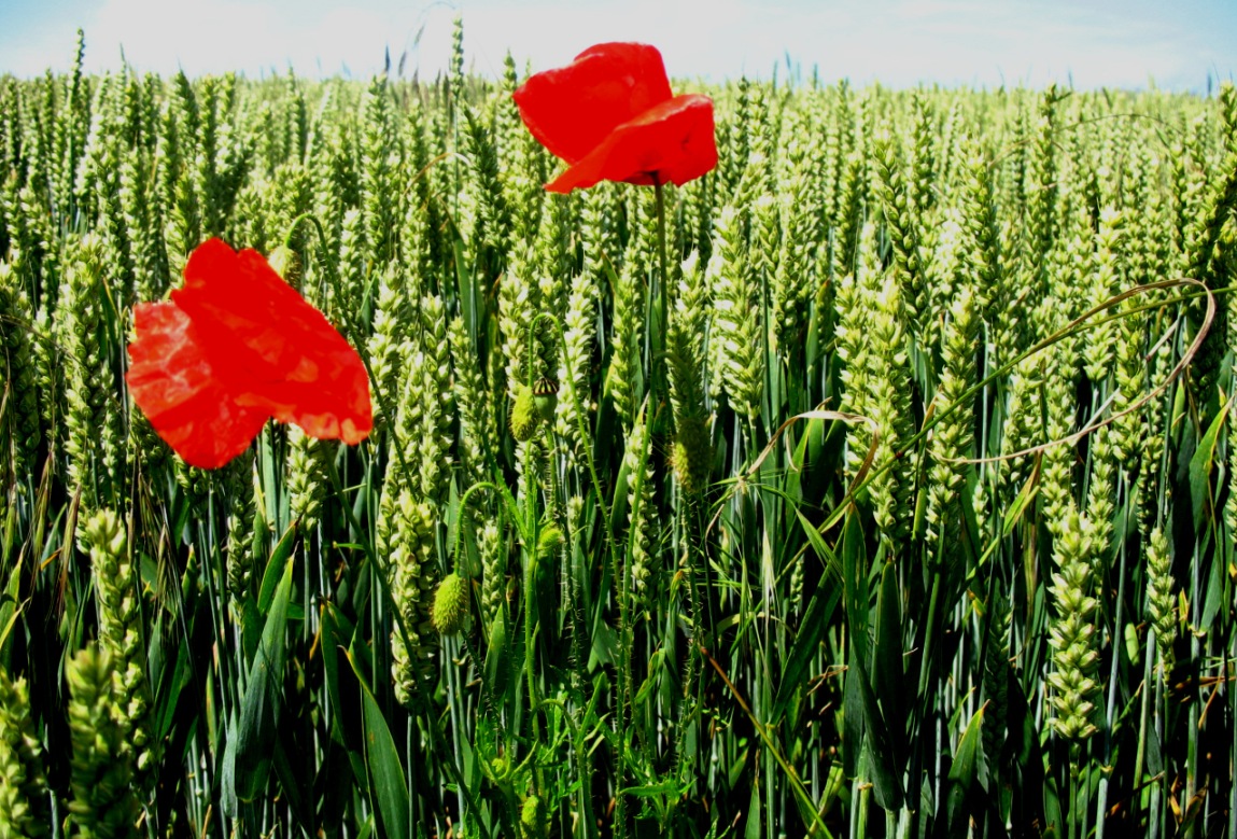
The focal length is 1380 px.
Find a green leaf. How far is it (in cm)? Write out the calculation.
Location: (257, 707)
Edge pixels: (235, 803), (290, 558)
Apparent size = √((290 - 235)² + (803 - 558)²) = 251 px
True size ≈ 8.5 cm
Distance from the camera = focal length × true size / apparent size = 1380 × 8.5 / 251 = 46.7 cm
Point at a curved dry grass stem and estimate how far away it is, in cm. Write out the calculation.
Location: (1106, 404)
Edge pixels: (943, 460), (1212, 292)
Apparent size = √((1212 - 943)² + (460 - 292)²) = 317 px
True size ≈ 8.8 cm
Distance from the camera = focal length × true size / apparent size = 1380 × 8.8 / 317 = 38.3 cm
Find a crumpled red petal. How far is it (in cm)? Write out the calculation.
Location: (242, 360)
Edge pixels: (136, 329), (368, 400)
Apparent size = √((368 - 136)² + (400 - 329)²) = 243 px
True size ≈ 6.3 cm
Distance from the camera = focal length × true size / apparent size = 1380 × 6.3 / 243 = 35.8 cm
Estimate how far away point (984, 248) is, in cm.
55.0
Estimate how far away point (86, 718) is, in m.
0.305
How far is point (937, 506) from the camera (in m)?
0.475
